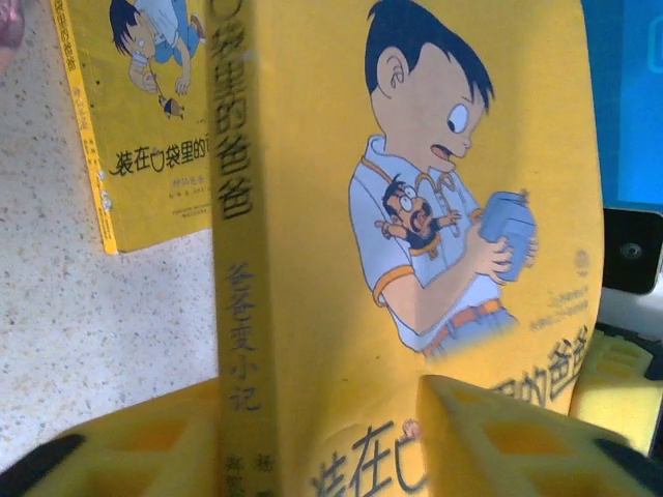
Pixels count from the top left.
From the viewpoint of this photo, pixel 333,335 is 76 mm away.
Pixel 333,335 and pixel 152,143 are 255 mm apart.
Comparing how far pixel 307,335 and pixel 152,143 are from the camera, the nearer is pixel 307,335.
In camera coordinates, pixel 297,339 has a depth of 68 mm.
